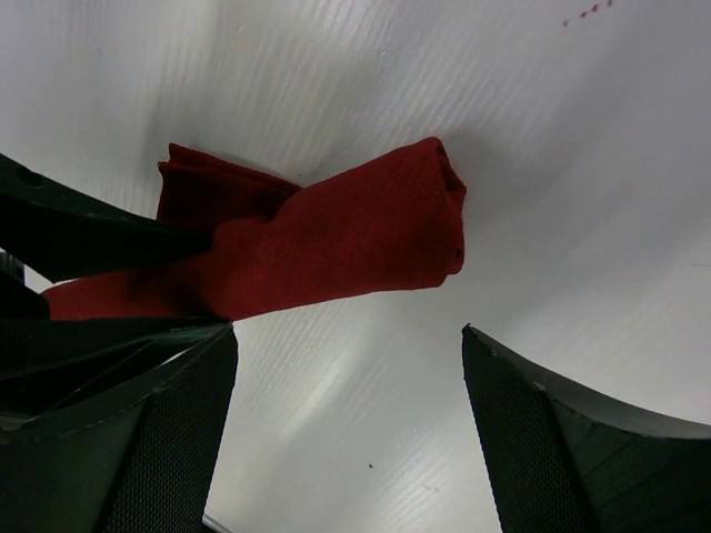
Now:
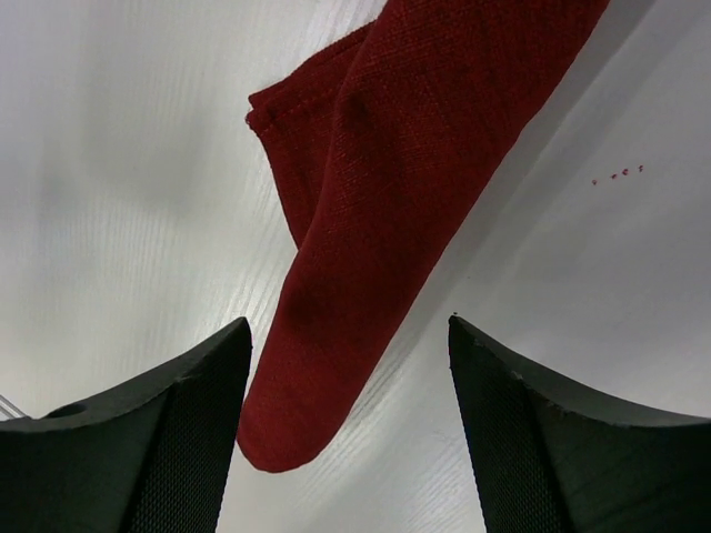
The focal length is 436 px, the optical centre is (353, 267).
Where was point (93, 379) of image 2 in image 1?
hidden
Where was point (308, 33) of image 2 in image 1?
out of view
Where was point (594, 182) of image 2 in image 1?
[565, 22]
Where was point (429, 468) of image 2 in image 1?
[405, 358]
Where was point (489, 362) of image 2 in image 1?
on the gripper
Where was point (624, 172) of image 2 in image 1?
[594, 8]
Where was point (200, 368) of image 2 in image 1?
on the gripper
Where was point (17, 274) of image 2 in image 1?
out of view
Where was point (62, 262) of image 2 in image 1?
hidden
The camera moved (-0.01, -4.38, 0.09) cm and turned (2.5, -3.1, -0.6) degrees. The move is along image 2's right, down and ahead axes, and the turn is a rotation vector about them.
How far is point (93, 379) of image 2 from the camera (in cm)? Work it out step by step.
In image 1: hidden, so can't triangulate
Estimated depth ≈ 31.2 cm
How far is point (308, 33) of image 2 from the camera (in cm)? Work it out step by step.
In image 1: out of view, so can't triangulate
Estimated depth ≈ 14.7 cm
